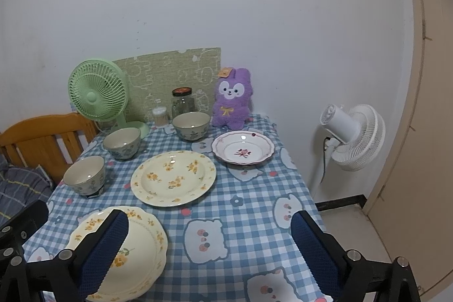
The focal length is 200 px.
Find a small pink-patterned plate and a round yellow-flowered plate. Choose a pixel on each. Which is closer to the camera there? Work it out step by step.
Small pink-patterned plate: at (240, 148), depth: about 59.6 cm
Round yellow-flowered plate: at (171, 179), depth: about 49.9 cm
Compare the depths: 49.9 < 59.6
Answer: round yellow-flowered plate
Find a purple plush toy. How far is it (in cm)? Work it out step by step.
Pixel: (233, 92)
Opposite edges: (215, 96), (248, 100)
Size in the image = sqrt((248 - 215)^2 + (100 - 96)^2) = 33 px
True size: about 11.7 cm
Distance = focal length * true size / size in the image = 200 * 11.7 / 33 = 70.9 cm
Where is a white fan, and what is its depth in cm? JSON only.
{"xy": [358, 129], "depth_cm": 61.4}
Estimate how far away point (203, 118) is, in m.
0.666
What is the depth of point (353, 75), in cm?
68.8
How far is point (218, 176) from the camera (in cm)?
50.1
